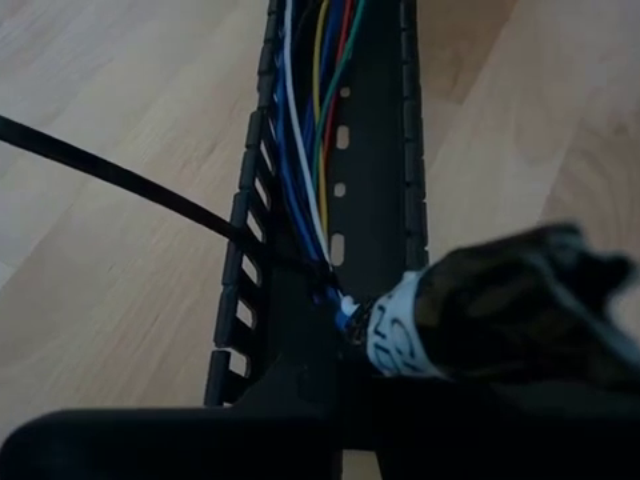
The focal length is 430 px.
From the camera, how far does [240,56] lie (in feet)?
0.675

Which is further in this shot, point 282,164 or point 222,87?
point 222,87

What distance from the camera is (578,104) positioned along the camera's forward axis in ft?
0.555

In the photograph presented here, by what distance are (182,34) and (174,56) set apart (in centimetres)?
1.6

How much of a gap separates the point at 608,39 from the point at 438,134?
0.279 ft

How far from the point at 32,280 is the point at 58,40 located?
0.142 meters

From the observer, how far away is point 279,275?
15.1 cm

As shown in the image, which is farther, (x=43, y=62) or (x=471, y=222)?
(x=43, y=62)

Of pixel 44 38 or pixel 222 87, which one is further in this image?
pixel 44 38

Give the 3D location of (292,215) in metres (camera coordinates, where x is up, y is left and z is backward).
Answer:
(0.009, 0.010, -0.152)

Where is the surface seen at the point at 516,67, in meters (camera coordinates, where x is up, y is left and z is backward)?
(0.072, -0.082, -0.181)

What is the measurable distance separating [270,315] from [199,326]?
0.026 m

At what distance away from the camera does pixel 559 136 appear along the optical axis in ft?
0.539

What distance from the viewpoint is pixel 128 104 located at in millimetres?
202

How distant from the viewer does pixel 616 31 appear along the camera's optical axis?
0.182m

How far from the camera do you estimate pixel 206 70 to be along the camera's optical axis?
205 millimetres

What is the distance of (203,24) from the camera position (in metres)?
0.219

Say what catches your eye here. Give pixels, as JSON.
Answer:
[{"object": "cables", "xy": [316, 148]}, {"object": "thin black ziptie", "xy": [56, 147]}]
